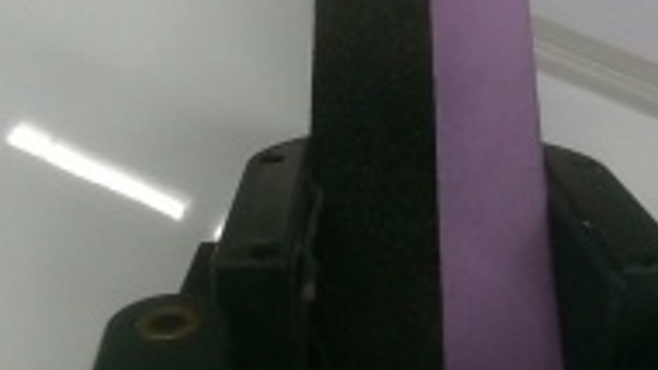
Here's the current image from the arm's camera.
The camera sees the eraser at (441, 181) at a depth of 89 millimeters.
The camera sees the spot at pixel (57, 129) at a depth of 179 millimeters.
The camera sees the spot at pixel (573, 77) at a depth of 209 millimeters.
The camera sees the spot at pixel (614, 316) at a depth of 73 millimeters.
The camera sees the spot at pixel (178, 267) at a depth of 168 millimeters.
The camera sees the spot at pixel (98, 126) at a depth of 181 millimeters.
